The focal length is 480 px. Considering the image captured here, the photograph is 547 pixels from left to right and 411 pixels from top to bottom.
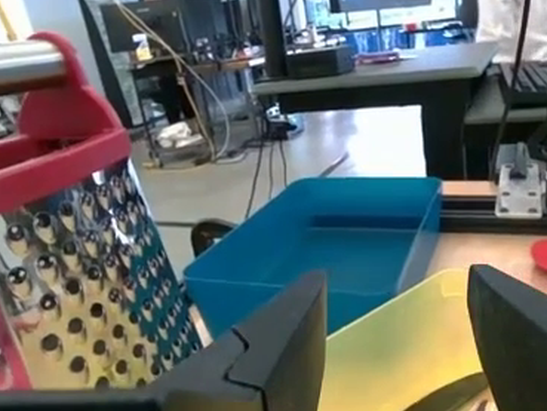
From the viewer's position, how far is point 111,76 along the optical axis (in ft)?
16.59

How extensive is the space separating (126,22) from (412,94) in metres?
4.46

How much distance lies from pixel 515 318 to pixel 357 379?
10.01 inches

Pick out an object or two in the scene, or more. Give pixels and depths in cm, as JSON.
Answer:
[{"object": "grater", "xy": [5, 209], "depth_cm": 22.2}]

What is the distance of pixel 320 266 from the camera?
1.758 feet

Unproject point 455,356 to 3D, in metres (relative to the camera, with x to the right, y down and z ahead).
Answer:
(0.133, 0.110, 0.334)

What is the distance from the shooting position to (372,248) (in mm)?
550

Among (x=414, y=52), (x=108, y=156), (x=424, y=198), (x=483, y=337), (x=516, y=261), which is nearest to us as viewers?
(x=483, y=337)

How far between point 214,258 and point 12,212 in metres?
0.25

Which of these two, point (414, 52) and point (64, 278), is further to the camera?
point (414, 52)

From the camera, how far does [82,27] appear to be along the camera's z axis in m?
5.00

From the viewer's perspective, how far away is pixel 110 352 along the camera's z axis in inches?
10.43

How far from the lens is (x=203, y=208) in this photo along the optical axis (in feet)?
11.12

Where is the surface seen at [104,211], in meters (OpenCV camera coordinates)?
(-0.086, 0.003, 0.265)

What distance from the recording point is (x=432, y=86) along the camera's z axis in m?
0.86

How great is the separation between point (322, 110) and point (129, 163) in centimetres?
72.5

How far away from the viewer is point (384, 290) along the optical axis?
462 mm

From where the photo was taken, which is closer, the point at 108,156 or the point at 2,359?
the point at 2,359
